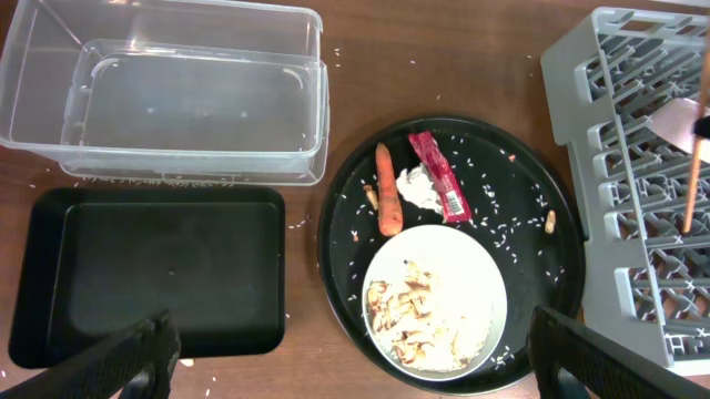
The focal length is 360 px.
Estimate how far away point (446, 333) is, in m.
0.444
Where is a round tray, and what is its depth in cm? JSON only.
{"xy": [544, 277], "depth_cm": 49.3}
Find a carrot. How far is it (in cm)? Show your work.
Pixel: (391, 220)
Edges: (387, 149), (391, 235)
Apparent size = √((391 − 387)² + (235 − 149)²) = 86 px
Physical size ≈ 11.6 cm
Depth = focal length × physical size ÷ apparent size = 360 × 11.6 ÷ 86 = 48.6 cm
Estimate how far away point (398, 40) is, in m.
0.554
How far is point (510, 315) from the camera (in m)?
0.473
